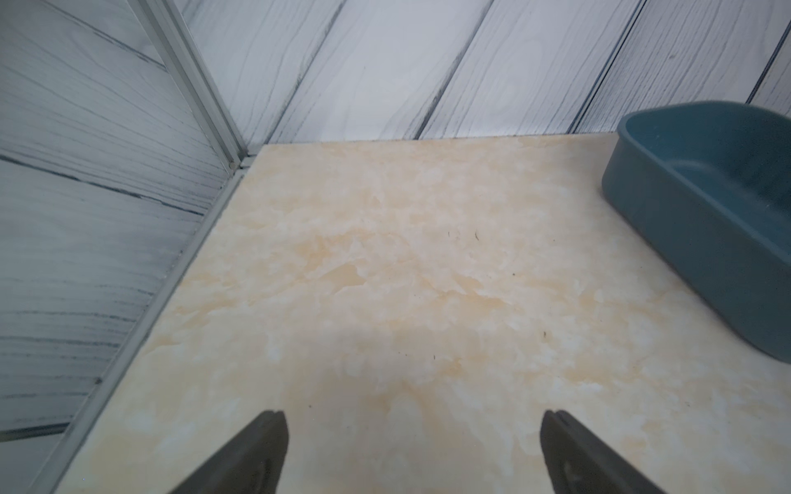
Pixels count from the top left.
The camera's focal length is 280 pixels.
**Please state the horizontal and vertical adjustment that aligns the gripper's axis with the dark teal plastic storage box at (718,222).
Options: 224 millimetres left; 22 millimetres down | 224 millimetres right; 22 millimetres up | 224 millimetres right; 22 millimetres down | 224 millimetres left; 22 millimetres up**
224 millimetres right; 22 millimetres up

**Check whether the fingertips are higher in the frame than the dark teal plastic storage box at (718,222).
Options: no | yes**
no

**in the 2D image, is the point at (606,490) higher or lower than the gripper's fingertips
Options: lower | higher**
lower

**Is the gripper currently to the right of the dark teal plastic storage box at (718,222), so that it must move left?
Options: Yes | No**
No

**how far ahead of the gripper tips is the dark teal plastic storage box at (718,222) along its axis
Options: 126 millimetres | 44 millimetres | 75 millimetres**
126 millimetres

